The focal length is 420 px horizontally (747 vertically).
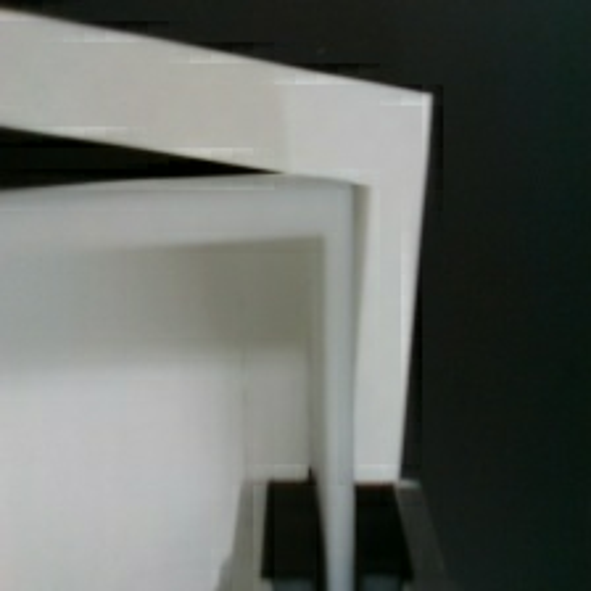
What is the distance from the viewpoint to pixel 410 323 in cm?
15.9

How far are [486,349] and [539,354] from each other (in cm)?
2.7

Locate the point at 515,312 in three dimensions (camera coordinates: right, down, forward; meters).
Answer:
(0.101, 0.006, 0.196)

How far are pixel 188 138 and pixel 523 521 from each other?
18.6cm

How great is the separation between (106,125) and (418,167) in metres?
0.11

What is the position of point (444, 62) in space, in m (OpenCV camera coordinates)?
(0.063, -0.056, 0.182)

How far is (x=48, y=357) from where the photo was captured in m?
0.14

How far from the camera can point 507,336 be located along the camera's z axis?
196mm

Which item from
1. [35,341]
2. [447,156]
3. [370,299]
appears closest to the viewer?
[35,341]

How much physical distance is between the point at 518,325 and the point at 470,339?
0.02m

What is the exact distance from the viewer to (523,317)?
19.7 cm

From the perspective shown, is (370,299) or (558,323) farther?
(558,323)

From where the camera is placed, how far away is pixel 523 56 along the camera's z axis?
18.6 centimetres

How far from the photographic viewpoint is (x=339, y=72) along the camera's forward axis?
0.580 ft

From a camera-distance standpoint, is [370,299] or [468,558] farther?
[468,558]

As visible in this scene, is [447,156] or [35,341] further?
[447,156]

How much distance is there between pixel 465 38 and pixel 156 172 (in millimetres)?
136

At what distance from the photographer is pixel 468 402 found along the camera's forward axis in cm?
19.7

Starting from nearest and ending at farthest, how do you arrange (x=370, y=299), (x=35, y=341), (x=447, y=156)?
(x=35, y=341) < (x=370, y=299) < (x=447, y=156)

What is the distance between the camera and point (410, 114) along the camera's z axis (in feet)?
0.50

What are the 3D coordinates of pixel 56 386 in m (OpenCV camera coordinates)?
(-0.079, 0.017, 0.136)

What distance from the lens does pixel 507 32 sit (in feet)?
0.60

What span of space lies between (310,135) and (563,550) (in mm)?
177
